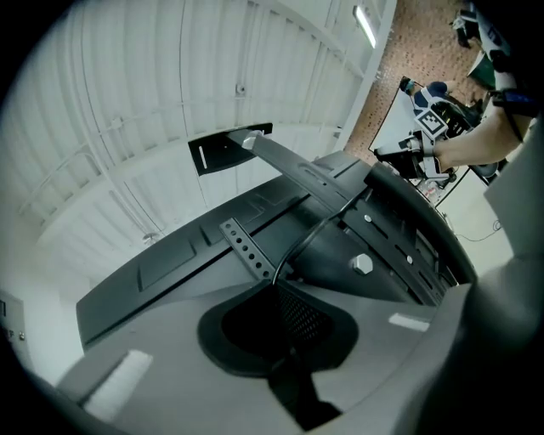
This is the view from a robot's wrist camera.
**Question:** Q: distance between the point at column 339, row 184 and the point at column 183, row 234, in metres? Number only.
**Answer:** 0.311

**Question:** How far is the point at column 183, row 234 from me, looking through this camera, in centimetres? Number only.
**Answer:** 23.7

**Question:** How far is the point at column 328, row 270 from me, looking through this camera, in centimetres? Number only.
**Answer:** 7.8

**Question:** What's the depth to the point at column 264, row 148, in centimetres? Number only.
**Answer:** 23.7

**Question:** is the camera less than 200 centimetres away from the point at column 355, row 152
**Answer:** No

